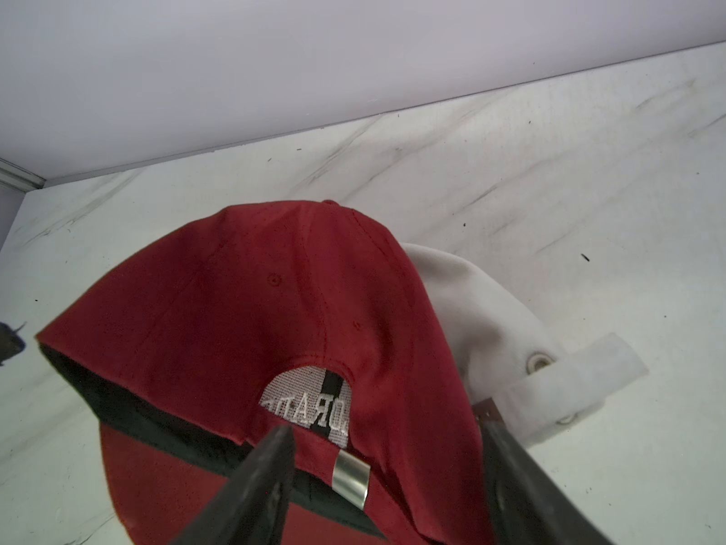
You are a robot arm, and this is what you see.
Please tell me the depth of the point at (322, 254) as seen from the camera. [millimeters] 164 millimeters
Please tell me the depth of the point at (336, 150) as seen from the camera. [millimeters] 362 millimeters
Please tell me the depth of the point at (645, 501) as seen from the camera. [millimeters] 185 millimeters
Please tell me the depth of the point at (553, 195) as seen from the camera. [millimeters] 258 millimeters
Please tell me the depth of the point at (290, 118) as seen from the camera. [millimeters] 404 millimeters
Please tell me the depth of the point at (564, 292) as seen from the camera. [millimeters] 234 millimeters
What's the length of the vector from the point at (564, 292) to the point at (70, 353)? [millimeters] 296 millimeters
